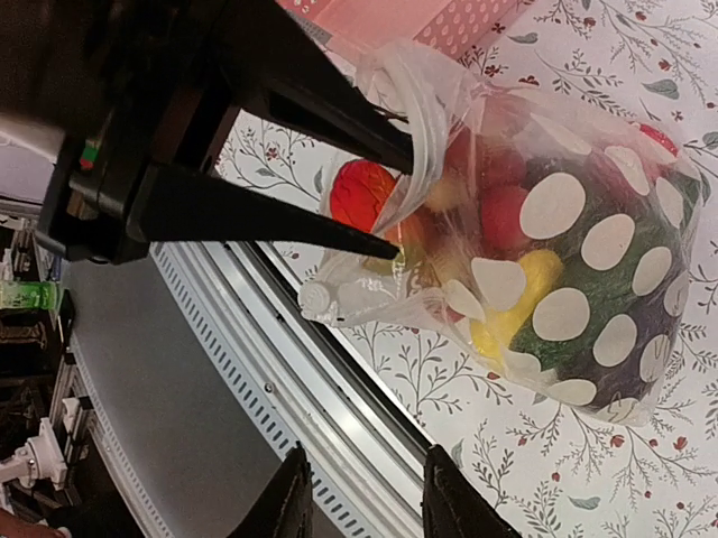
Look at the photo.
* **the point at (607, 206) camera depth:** 14 centimeters
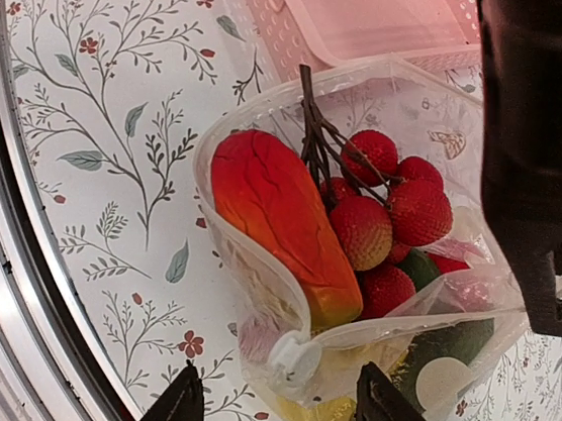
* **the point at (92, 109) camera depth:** 21 centimeters
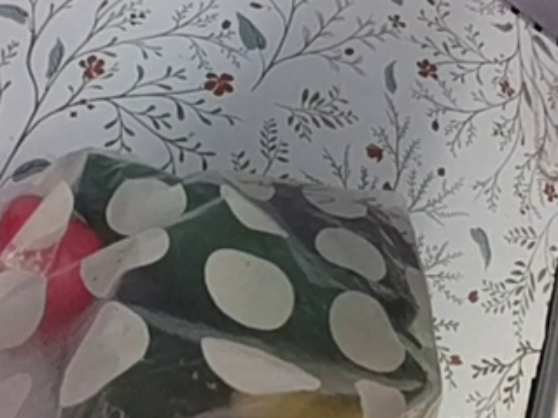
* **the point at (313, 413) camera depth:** 16 centimeters
